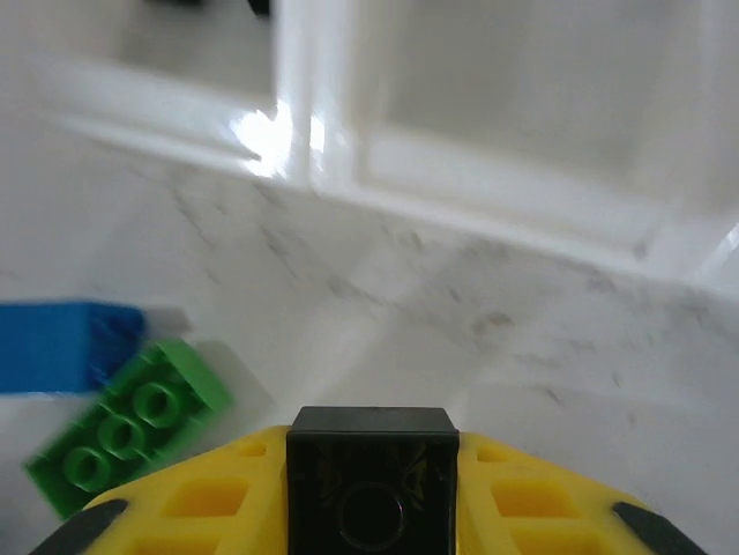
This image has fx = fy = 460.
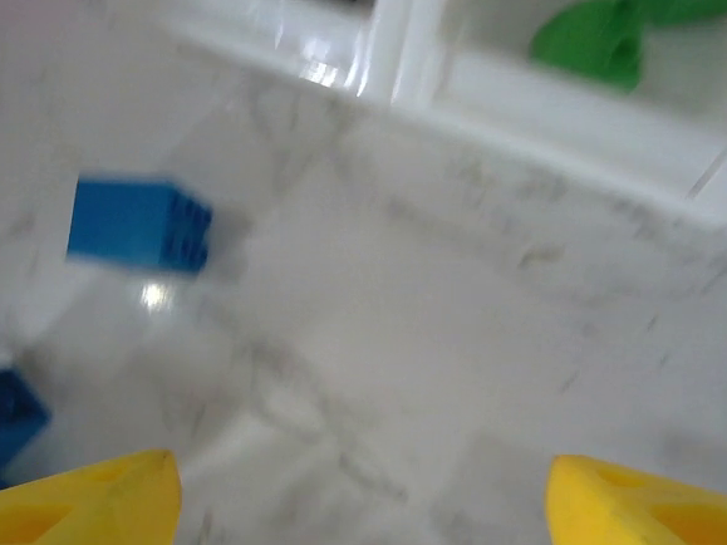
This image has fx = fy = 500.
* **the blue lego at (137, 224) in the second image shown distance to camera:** 180 millimeters
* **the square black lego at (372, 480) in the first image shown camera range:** 82 millimeters
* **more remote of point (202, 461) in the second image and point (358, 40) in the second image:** Point (202, 461) in the second image
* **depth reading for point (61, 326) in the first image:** 150 millimeters
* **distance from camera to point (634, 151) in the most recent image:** 158 millimeters
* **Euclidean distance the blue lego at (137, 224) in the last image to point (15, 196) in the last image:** 89 millimeters
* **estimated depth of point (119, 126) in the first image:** 156 millimeters
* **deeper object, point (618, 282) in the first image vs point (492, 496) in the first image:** Point (618, 282) in the first image
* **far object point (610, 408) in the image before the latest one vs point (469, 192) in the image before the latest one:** Point (610, 408) in the image before the latest one
